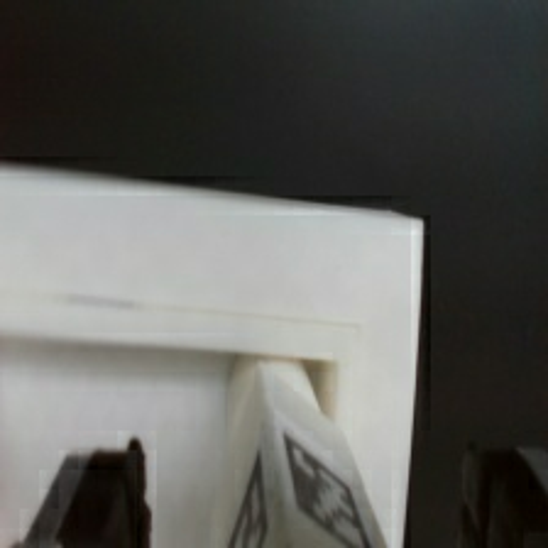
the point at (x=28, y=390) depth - 0.138 meters.
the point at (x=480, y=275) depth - 0.159 meters.
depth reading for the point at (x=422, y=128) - 0.151 meters.
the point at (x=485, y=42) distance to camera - 0.151 meters.
